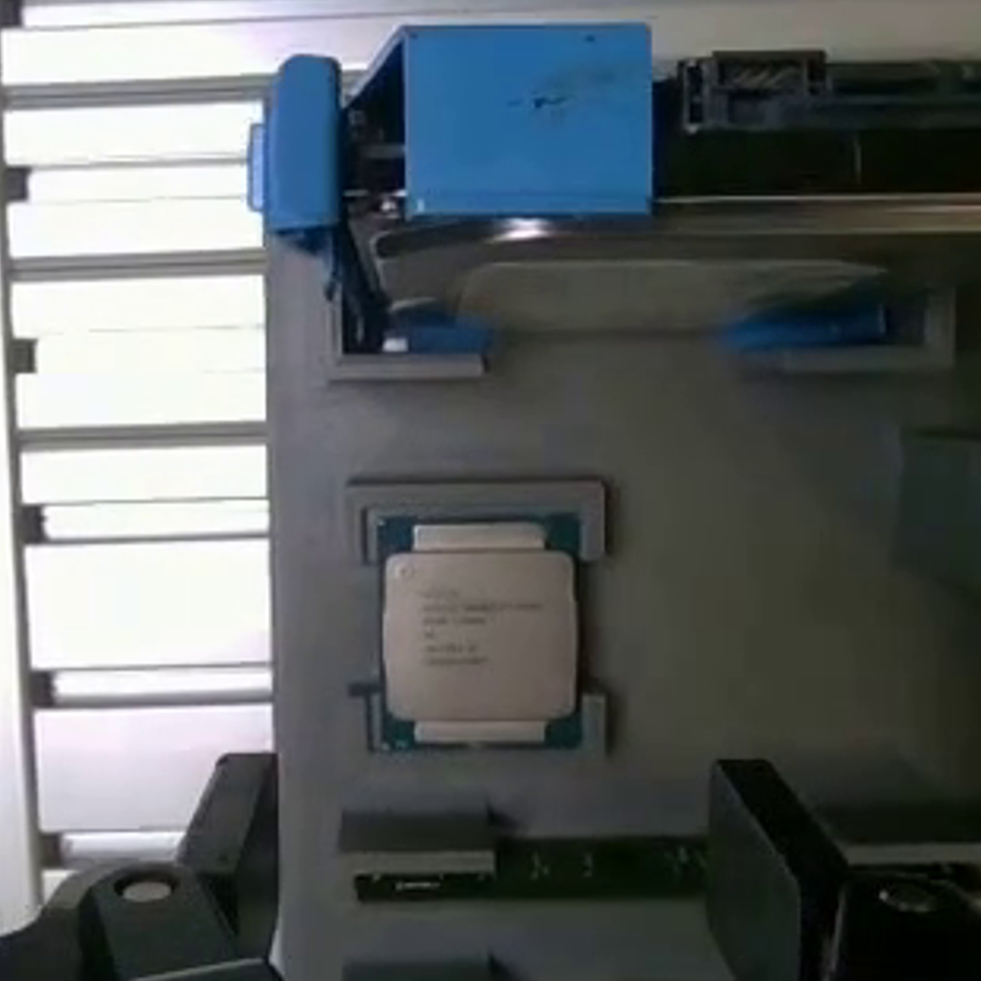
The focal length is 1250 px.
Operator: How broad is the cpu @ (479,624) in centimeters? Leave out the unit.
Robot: 4.2
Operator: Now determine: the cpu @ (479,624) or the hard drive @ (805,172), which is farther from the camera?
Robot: cpu
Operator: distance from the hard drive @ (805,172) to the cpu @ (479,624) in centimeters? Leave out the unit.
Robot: 15.7
